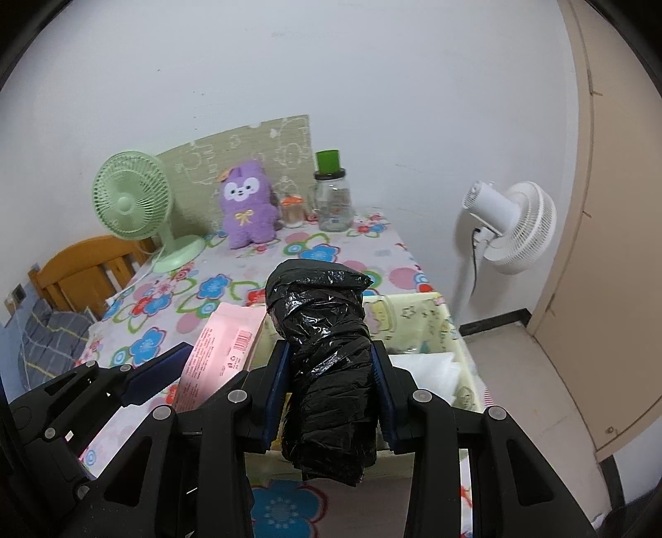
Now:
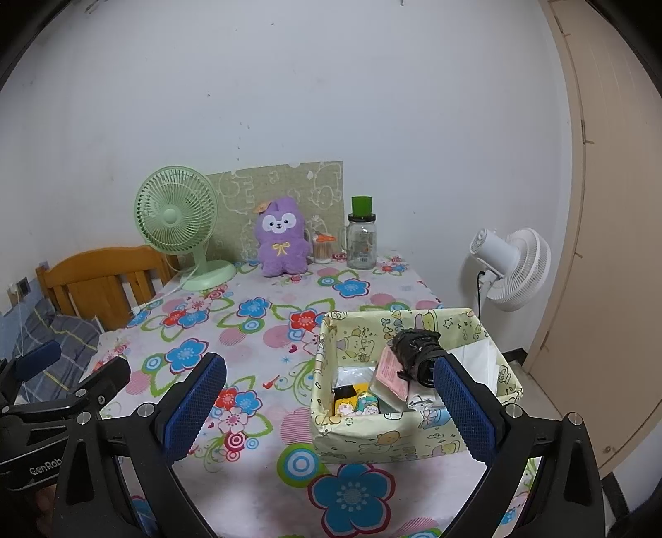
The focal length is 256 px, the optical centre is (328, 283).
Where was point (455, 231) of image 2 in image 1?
[446, 184]
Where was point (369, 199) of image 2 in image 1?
[336, 152]
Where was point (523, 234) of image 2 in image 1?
[524, 188]
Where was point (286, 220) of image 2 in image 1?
[248, 186]
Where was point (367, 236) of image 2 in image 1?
[339, 194]
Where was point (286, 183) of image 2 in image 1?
[248, 146]
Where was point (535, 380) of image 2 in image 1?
[539, 344]
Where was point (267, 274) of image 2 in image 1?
[233, 246]
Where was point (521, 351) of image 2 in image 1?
[525, 312]
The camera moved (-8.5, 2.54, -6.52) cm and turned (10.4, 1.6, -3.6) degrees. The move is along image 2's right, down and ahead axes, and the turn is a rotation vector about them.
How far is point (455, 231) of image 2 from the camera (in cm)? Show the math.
Match in image 1: (446, 184)
Lens distortion: too large to triangulate
Depth by eye ≈ 78.9 cm
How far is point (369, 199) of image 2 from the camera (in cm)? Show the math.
Match in image 1: (336, 152)
Lens distortion: too large to triangulate
Depth by eye ≈ 60.1 cm
